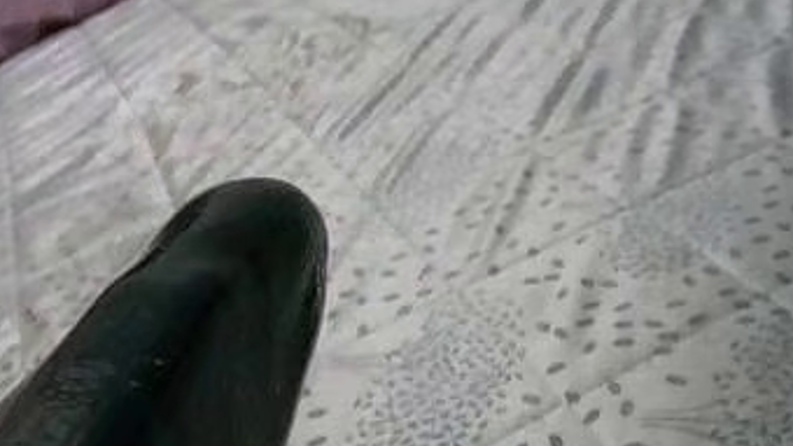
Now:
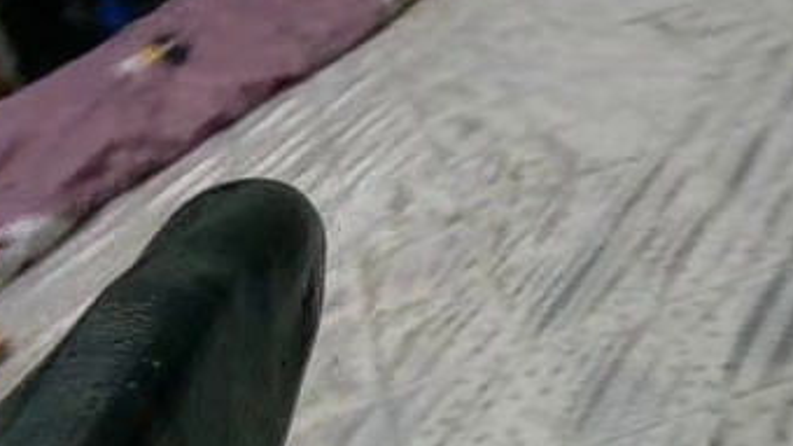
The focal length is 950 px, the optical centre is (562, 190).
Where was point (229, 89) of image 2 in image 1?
out of view
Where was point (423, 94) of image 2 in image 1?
[205, 13]
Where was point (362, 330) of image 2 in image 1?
[153, 172]
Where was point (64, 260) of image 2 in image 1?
out of view
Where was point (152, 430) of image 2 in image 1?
on the gripper
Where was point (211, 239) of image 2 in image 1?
on the gripper
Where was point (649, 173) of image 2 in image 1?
[443, 22]
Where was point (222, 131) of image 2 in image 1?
out of view
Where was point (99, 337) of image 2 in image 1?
on the gripper
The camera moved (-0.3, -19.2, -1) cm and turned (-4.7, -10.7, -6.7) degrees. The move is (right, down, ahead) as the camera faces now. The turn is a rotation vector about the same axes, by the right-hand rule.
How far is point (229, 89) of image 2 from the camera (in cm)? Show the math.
Same point in image 1: out of view, so can't triangulate
Depth by eye ≈ 107.0 cm
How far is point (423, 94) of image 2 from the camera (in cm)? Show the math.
Same point in image 1: (205, 13)
Lens distortion: small
With the camera's turn undone = (205, 13) rotated by (4.7, 10.7, 6.7) degrees = (417, -88)
Shift in y = -88 − 94 = -182 px
Pixels from centre = -88 − 190 = -278 px
Depth = (focal length × move down − pixels from centre × move ahead) / shift = (950 × (-19.2) − (-278) × (-1)) / (-182) = (-18240 − 278) / (-182) = -18518 / (-182) = 101.7 cm
